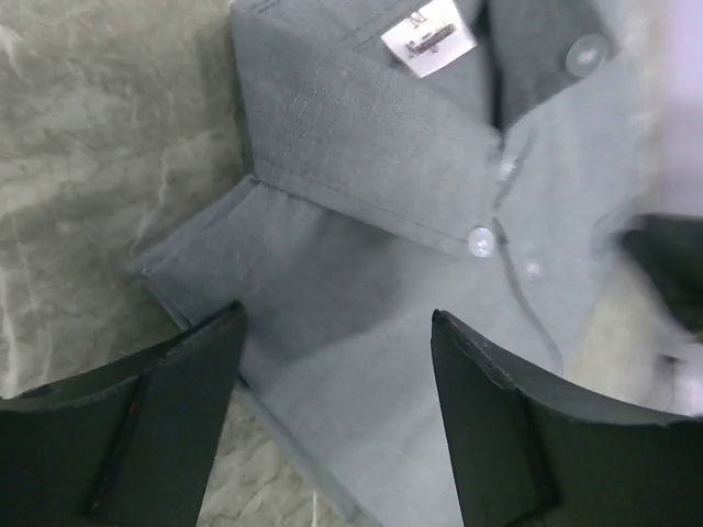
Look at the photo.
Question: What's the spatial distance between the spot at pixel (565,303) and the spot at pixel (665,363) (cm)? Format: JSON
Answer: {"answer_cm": 33.3}

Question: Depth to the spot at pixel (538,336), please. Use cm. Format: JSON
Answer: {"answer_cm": 28.7}

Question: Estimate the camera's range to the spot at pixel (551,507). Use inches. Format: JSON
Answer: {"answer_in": 2.6}

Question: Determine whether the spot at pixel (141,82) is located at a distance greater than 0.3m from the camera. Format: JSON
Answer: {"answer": false}

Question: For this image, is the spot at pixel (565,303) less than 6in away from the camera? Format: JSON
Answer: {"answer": false}

